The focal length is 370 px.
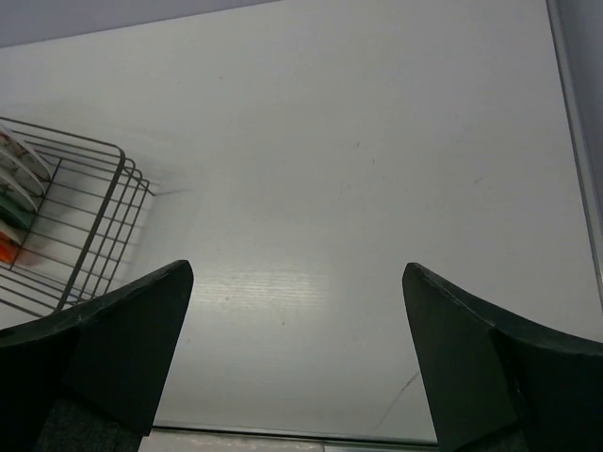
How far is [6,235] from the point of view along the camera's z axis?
60.2 centimetres

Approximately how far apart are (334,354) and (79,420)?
1.447 ft

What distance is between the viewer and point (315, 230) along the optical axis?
539mm

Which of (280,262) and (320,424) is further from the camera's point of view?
(280,262)

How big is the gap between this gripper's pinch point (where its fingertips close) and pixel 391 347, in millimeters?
377

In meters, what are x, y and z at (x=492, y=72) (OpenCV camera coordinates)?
(0.271, -0.225, 0.543)

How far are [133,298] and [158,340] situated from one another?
0.024 metres

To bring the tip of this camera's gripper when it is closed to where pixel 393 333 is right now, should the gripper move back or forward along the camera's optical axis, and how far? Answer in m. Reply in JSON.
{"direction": "forward", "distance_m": 0.334}

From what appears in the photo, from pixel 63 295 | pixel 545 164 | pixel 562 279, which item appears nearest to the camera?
pixel 562 279

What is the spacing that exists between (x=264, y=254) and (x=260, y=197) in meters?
0.090

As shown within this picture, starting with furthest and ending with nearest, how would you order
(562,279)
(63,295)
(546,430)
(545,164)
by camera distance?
(63,295)
(545,164)
(562,279)
(546,430)

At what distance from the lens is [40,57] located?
74.6cm

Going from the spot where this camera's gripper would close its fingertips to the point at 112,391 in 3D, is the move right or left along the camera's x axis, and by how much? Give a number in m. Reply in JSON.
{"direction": "left", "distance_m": 0.044}

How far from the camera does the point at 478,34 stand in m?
0.563

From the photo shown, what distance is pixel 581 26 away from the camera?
528mm

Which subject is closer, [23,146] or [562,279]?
[562,279]

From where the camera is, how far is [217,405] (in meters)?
0.507

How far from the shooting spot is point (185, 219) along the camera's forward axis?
0.587 meters

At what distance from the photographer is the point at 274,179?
1.877 feet

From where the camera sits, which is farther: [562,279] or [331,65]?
[331,65]

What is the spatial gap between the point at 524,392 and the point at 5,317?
781mm

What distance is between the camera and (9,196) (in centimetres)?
57.2

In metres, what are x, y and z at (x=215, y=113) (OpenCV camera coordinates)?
(-0.160, -0.186, 0.624)

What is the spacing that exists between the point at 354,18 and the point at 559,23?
1.011 feet

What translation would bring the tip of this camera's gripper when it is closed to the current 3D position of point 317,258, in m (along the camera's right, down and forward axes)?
(0.017, 0.031, 0.379)

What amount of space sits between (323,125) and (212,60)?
25.0cm

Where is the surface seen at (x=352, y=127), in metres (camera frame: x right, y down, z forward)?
(0.066, -0.147, 0.567)
